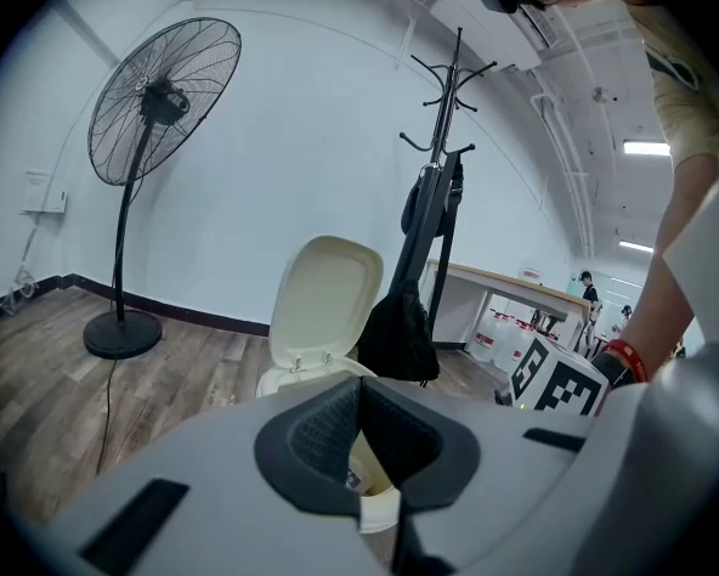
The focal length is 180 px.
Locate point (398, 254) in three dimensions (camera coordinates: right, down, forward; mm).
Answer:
(281, -239, 1284)

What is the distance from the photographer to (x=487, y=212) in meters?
1.54

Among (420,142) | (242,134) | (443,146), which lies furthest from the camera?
(420,142)

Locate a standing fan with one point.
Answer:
[160, 102]

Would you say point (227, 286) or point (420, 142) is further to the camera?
point (420, 142)

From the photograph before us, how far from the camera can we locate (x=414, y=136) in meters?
1.09

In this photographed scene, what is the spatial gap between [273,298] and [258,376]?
461mm

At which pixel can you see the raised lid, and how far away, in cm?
[326, 297], 30.3 cm

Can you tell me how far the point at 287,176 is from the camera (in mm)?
901

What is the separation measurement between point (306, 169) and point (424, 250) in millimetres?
857

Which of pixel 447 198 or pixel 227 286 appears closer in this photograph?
pixel 447 198

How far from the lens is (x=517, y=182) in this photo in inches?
65.46

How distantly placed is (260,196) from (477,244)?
1.84 m

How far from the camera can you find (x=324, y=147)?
922 mm

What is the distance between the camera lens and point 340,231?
43.07 inches

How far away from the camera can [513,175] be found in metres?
1.60

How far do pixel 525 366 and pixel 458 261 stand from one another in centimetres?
159.6

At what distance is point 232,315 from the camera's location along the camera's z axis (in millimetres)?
972

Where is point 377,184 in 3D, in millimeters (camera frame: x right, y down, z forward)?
(113, -673, 1095)
